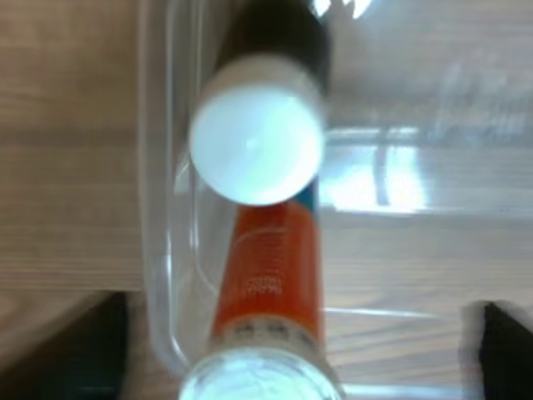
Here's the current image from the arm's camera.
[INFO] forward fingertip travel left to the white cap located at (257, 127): 3 cm
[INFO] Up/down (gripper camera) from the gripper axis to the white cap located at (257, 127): Up
